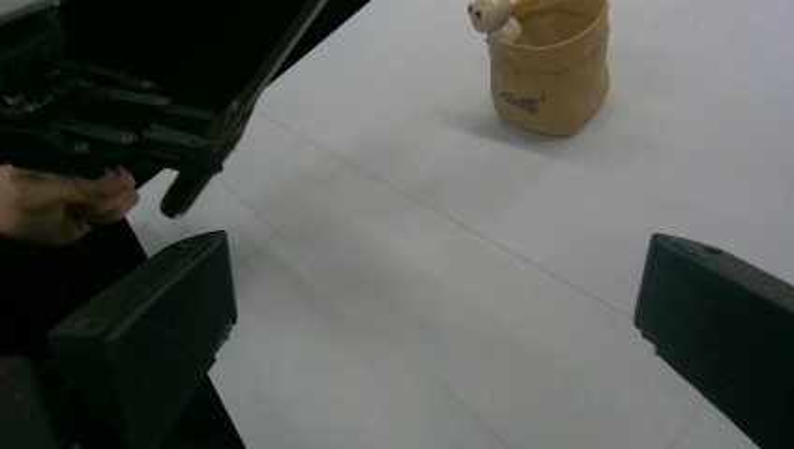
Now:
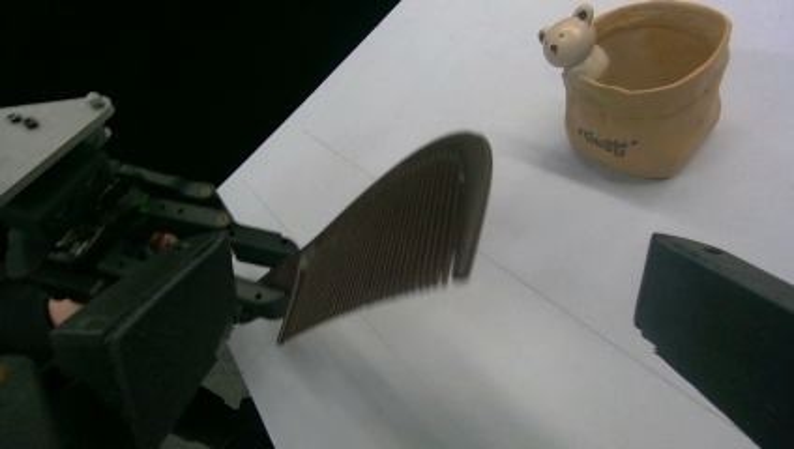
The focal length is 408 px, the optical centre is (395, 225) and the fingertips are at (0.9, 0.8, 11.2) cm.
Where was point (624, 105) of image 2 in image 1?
[532, 61]
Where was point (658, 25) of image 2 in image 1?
[560, 10]
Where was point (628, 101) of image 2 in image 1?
[535, 57]
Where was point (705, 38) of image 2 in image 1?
[593, 17]
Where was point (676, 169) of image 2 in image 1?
[578, 127]
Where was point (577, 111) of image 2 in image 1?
[499, 74]
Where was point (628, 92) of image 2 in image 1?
[535, 49]
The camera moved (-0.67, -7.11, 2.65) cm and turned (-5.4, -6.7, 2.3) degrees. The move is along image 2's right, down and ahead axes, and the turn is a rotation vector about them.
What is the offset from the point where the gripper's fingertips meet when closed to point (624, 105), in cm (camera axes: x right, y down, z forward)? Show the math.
Same point in image 1: (532, 61)
Lens distortion: small
With the camera's turn undone = (532, 61) rotated by (5.4, 6.7, -2.3) degrees = (587, -2)
Disparity in y = -2 - 105 = -107 px
Pixels from centre = -2 - 225 = -227 px
Depth = (focal length · move down - pixels from centre · move ahead) / disparity = (408 · (-7.11) - (-227) · 2.65) / (-107) = (-2900.88 - (-601.55)) / (-107) = -2299.33 / (-107) = 21.5 cm
Right of the camera ≈ 12.2 cm
Down from the camera ≈ -6.4 cm
Offset = (right, down, depth) - fingertips = (12.2, -6.4, 21.5) - (0.9, 0.8, 11.2) = (11.3, -7.2, 10.3) cm
If I closed now, would that point be between the fingertips? no
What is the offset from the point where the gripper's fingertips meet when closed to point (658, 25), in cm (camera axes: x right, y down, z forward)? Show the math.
Same point in image 1: (560, 10)
Lens distortion: small
With the camera's turn undone = (560, 10) rotated by (5.4, 6.7, -2.3) degrees = (620, -65)
Disparity in y = -65 - 25 = -90 px
Pixels from centre = -65 - 225 = -290 px
Depth = (focal length · move down - pixels from centre · move ahead) / disparity = (408 · (-7.11) - (-290) · 2.65) / (-90) = (-2900.88 - (-768.5)) / (-90) = -2132.38 / (-90) = 23.7 cm
Right of the camera ≈ 15.5 cm
Down from the camera ≈ -11.8 cm
Offset = (right, down, depth) - fingertips = (15.5, -11.8, 23.7) - (0.9, 0.8, 11.2) = (14.6, -12.6, 12.5) cm
If I closed now, would that point be between the fingertips? no
